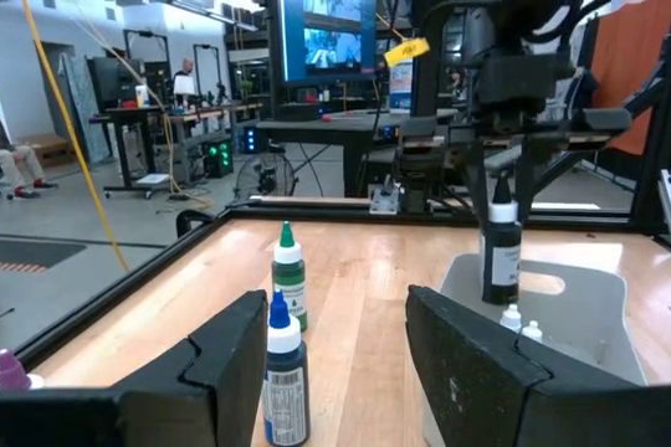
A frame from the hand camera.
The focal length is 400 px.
To correct an aim that landed on the blue bottle at x=286, y=384 when the pink cap at x=13, y=378 was the target, which way in the image should it move, left or right? -> left
Someone says the pink cap at x=13, y=378 is nearer to the camera than the green bottle at x=288, y=261. Are they right? -> yes
If the green bottle at x=288, y=261 tows the pink cap at x=13, y=378 behind it, which way is the pair heading in the image, right or left? -> right
